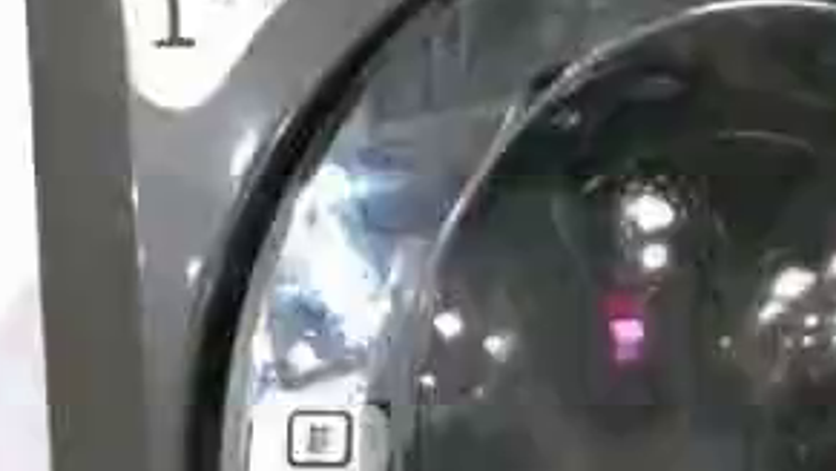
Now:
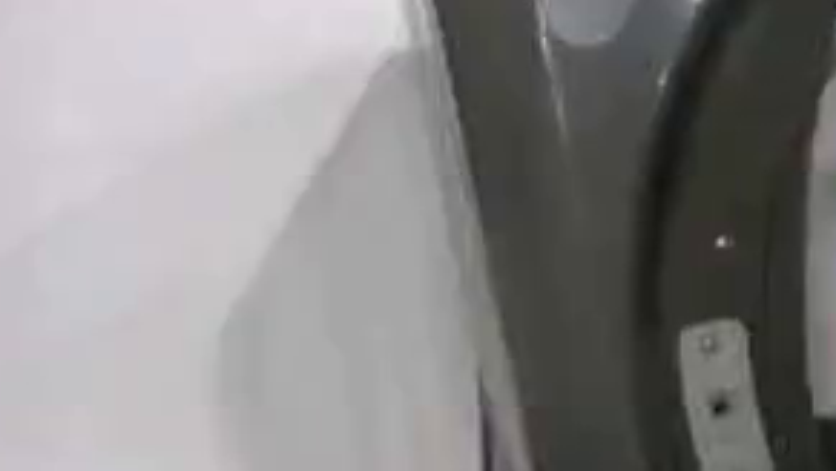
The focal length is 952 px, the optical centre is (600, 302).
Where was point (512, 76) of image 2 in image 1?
[91, 125]
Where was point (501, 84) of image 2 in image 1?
[79, 133]
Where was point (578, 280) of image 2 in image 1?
[127, 346]
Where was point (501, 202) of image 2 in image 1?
[62, 256]
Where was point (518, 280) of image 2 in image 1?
[68, 341]
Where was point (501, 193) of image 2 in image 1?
[63, 247]
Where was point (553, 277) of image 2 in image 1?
[102, 340]
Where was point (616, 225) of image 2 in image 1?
[176, 292]
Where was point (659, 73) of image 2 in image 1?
[248, 143]
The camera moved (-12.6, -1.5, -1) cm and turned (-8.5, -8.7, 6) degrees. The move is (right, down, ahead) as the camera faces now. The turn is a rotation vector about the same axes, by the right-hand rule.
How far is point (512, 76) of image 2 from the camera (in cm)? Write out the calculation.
Match in image 1: (91, 125)
Lens distortion: small
With the camera's turn undone = (91, 125) rotated by (8.5, 8.7, -6) degrees = (229, 37)
Disparity in x = 229 - 512 = -283 px
Pixels from centre = 229 - 600 = -371 px
Depth = (focal length * move right - pixels from centre * move ahead) / disparity = (952 * (-12.6) - (-371) * (-1)) / (-283) = (-11995.2 - 371) / (-283) = -12366.2 / (-283) = 43.7 cm
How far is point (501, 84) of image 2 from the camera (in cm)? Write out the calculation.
Match in image 1: (79, 133)
Lens distortion: small
With the camera's turn undone = (79, 133) rotated by (8.5, 8.7, -6) degrees = (219, 47)
Disparity in x = 219 - 501 = -282 px
Pixels from centre = 219 - 600 = -381 px
Depth = (focal length * move right - pixels from centre * move ahead) / disparity = (952 * (-12.6) - (-381) * (-1)) / (-282) = (-11995.2 - 381) / (-282) = -12376.2 / (-282) = 43.9 cm
